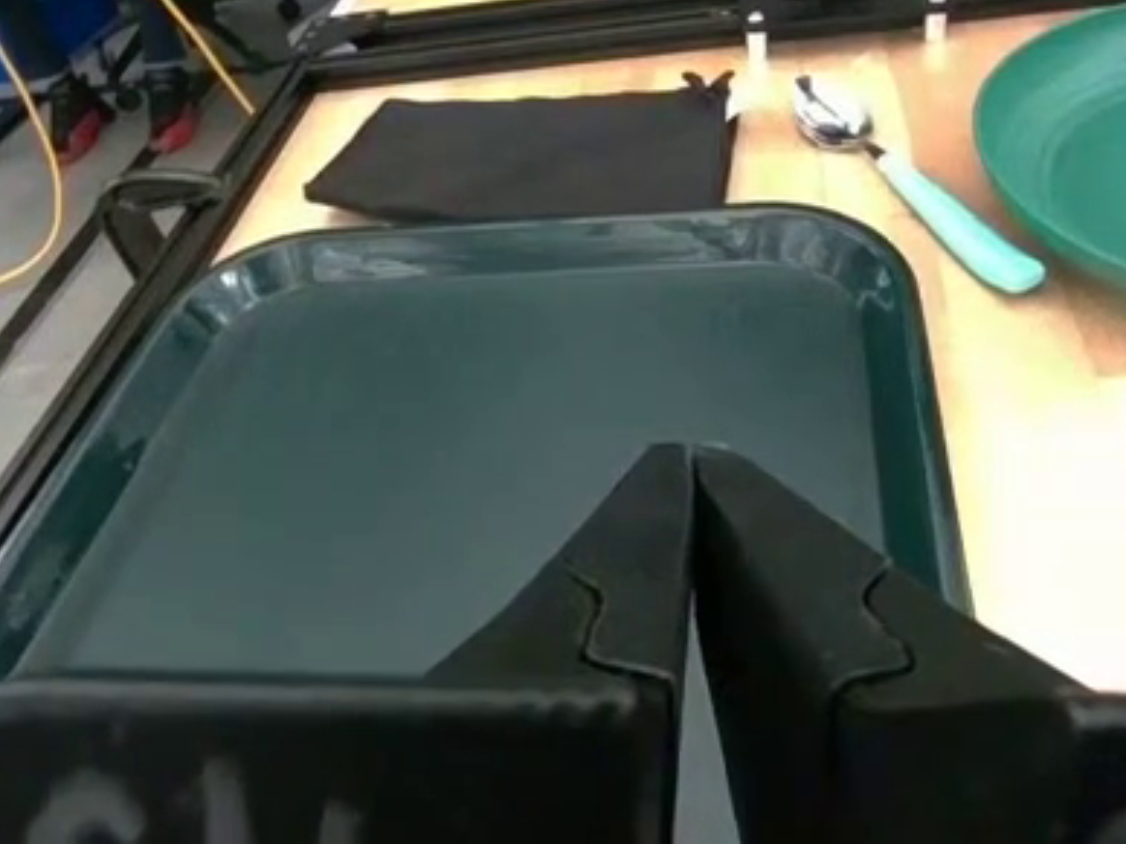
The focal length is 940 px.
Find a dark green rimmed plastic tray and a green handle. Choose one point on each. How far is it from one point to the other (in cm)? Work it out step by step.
Dark green rimmed plastic tray: at (393, 398), depth ≈ 42.4 cm
Green handle: at (973, 239), depth ≈ 42.2 cm
Offset in the image plane ≈ 27.1 cm
Depth offset = 42.4 - 42.2 = 0.2 cm
Straight-line distance = √(offset in the image plane² + depth offset²) = √(27.1² + 0.2²) = 27.1 cm
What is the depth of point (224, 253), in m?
0.532
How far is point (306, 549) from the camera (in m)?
0.370
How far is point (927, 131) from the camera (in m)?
0.502
